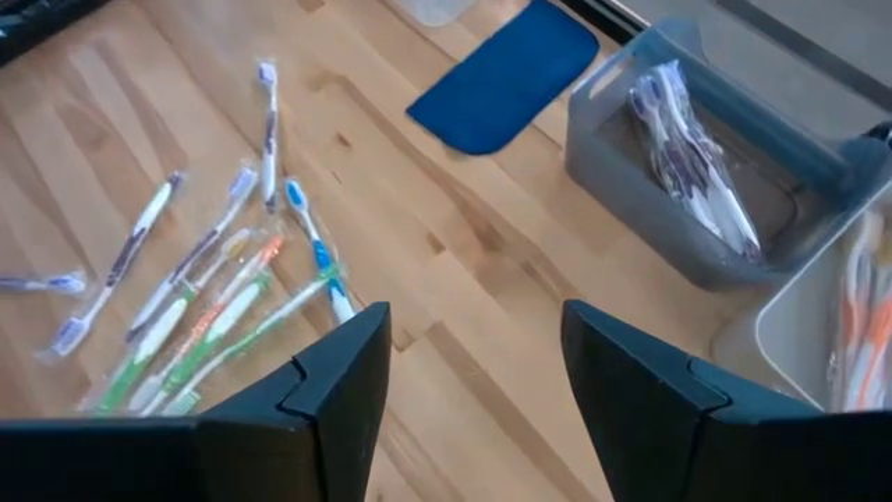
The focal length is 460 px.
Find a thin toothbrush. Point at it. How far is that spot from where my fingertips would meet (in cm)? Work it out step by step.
Where the fingertips would meet: pixel (487, 324), depth ≈ 10.9 cm
Thin toothbrush: pixel (243, 186), depth ≈ 43.4 cm
Ahead = object depth − fingertip depth = 43.4 − 10.9 = 32.5 cm
Right of the fingertips ≈ -20.2 cm
Down from the fingertips ≈ -7.7 cm
Distance = √(ahead² + right² + down²) = √(32.5² + (-20.2)² + (-7.7)²) = 39.0 cm
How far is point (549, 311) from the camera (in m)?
0.372
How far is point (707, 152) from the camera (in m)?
0.353
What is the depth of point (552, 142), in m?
0.425
